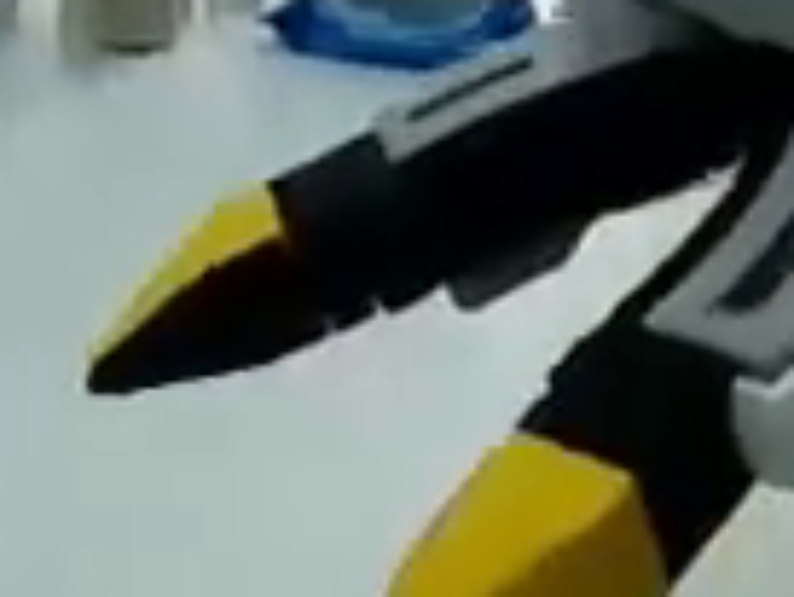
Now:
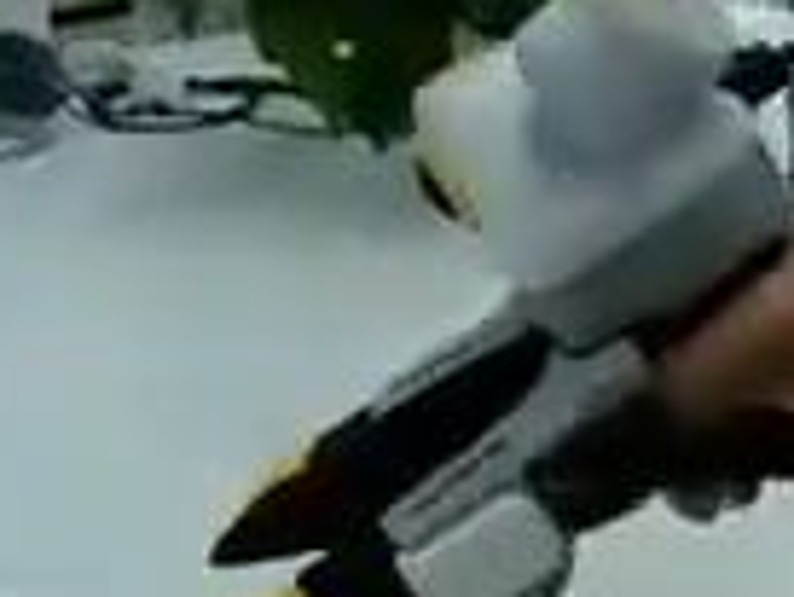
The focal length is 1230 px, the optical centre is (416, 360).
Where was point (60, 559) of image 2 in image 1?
out of view
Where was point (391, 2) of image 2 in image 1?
out of view
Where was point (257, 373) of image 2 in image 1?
out of view
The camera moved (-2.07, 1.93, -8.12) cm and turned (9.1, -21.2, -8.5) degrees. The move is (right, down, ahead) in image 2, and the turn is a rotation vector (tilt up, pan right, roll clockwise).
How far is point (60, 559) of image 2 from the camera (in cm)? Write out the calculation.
Match in image 1: out of view, so can't triangulate
Depth ≈ 49.1 cm
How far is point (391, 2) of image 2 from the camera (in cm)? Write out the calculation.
Match in image 1: out of view, so can't triangulate
Depth ≈ 82.4 cm
